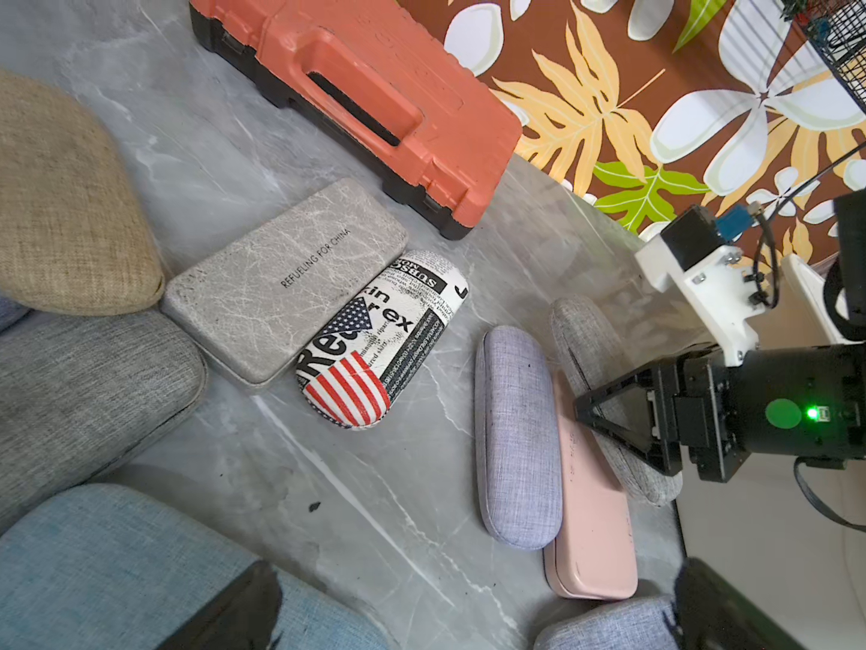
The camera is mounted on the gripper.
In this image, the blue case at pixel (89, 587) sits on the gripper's left.
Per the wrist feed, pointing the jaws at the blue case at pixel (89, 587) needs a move down.
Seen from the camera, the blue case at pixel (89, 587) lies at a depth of 14.1cm.
